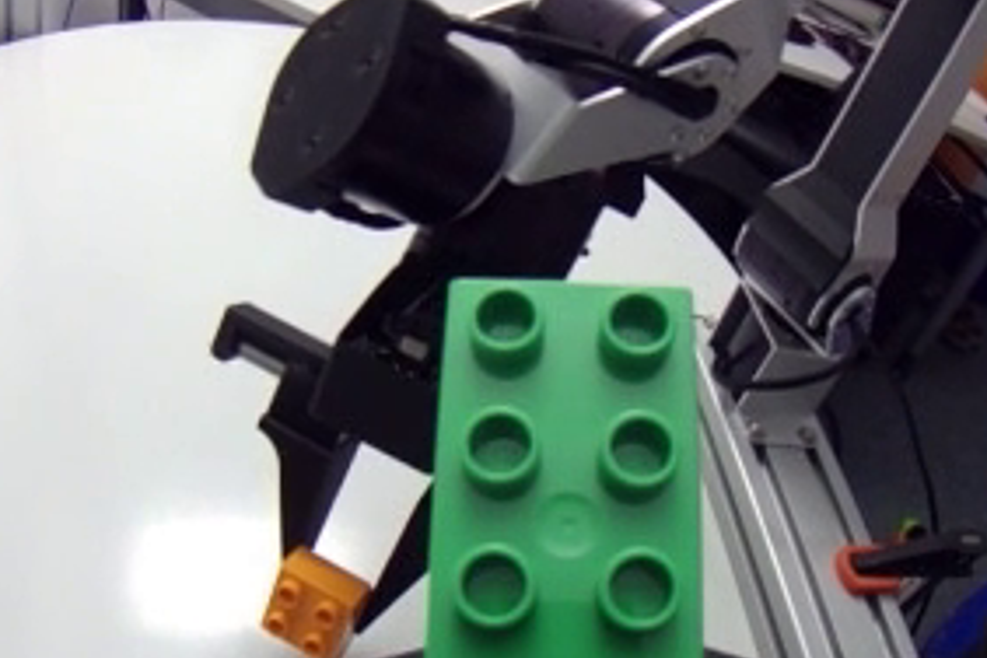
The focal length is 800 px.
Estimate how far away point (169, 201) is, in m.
0.531
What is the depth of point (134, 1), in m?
1.123
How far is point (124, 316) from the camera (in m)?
0.444
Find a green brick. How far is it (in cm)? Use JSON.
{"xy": [565, 516], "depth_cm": 9.4}
